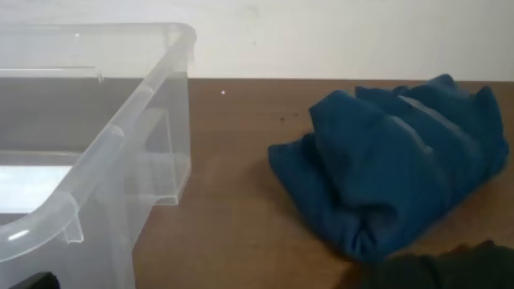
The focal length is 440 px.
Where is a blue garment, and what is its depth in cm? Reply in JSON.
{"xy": [405, 145], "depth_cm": 30.6}
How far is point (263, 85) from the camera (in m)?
0.600
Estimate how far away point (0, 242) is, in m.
0.158
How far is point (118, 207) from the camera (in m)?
0.240
